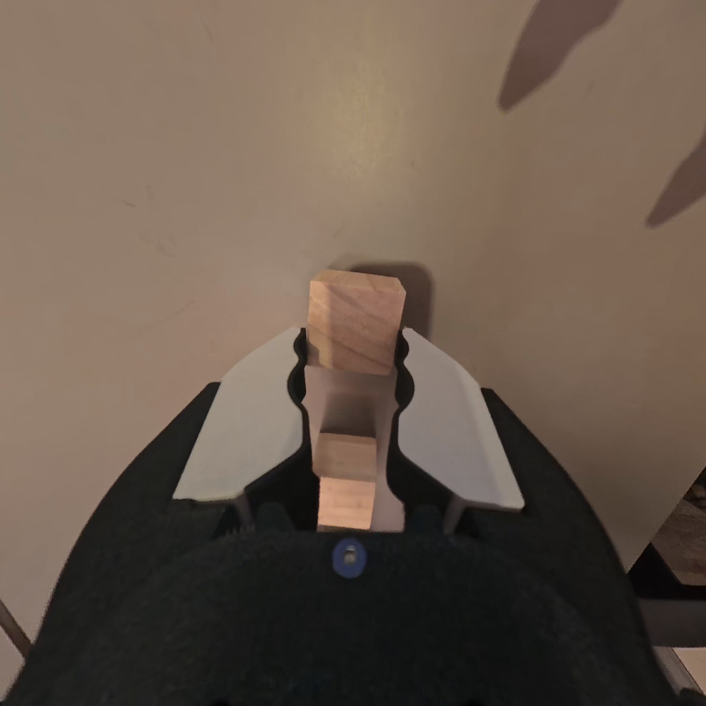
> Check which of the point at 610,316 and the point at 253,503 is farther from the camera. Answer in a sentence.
Between the point at 610,316 and the point at 253,503, the more distant from the lens is the point at 610,316.
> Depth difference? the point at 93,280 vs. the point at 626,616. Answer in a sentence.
Behind the point at 626,616, at a greater camera distance, sits the point at 93,280, by 12.0 centimeters.
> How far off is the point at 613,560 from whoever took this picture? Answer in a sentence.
In this image, the depth of the point at 613,560 is roughly 5.3 centimeters.
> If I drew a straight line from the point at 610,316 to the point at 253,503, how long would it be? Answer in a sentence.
The Euclidean distance from the point at 610,316 to the point at 253,503 measures 19.2 centimeters.
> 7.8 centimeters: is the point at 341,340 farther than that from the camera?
yep
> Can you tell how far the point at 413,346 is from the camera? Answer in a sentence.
The range from the camera to the point at 413,346 is 11.2 centimeters.
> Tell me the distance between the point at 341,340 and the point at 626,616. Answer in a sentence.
Measured point to point, the point at 341,340 and the point at 626,616 are 10.5 centimeters apart.
